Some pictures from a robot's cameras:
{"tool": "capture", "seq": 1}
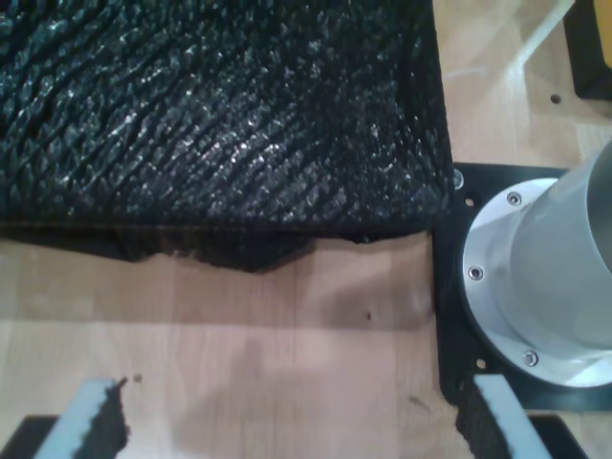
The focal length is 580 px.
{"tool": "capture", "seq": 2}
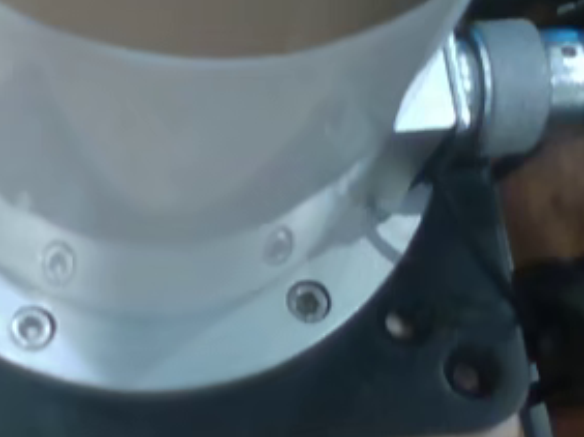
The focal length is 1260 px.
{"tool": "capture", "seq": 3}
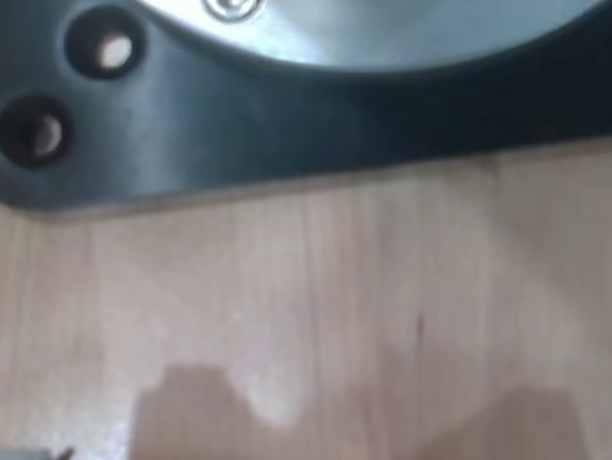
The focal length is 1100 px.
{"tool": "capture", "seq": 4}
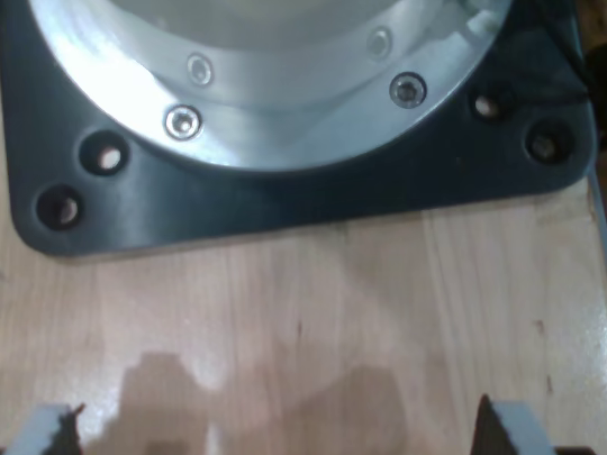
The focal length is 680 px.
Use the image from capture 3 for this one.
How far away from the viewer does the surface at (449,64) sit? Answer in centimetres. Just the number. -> 15.7
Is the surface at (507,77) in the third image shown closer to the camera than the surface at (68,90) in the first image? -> yep
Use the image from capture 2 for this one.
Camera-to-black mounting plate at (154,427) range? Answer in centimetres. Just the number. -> 24.1
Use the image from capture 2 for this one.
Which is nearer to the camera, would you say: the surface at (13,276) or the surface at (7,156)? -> surface at (7,156)
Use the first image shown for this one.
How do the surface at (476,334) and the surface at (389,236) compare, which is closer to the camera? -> surface at (389,236)
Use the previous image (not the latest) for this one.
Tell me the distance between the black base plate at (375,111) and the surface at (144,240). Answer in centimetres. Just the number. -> 4.2
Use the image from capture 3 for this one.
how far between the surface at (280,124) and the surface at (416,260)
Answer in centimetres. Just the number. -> 3.0
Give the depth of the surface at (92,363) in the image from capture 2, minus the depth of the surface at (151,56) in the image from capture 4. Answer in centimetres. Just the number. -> 7.5
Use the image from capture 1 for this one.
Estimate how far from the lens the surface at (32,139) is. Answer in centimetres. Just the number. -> 24.5
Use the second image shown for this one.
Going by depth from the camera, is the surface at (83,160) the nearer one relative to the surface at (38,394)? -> yep
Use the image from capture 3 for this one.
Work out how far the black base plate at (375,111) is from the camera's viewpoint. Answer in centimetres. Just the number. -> 16.9
